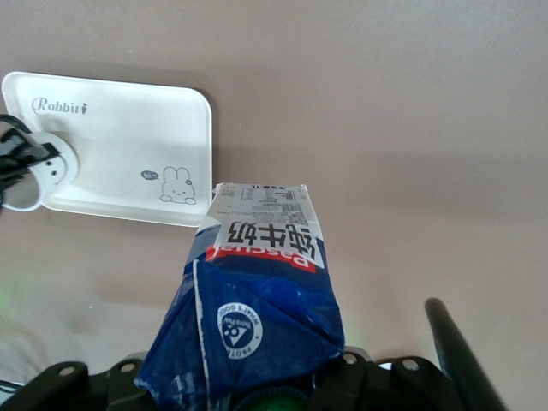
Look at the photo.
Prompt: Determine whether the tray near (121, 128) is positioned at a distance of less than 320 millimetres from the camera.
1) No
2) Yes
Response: 1)

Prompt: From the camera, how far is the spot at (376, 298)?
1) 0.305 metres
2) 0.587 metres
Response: 2)

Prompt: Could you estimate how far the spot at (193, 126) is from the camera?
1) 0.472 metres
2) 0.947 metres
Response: 1)

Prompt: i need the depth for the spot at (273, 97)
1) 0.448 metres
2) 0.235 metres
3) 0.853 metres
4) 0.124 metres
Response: 1)

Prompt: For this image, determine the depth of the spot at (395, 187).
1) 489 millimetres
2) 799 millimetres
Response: 1)

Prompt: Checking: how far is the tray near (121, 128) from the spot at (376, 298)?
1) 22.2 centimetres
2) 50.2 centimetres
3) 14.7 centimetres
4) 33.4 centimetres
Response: 2)

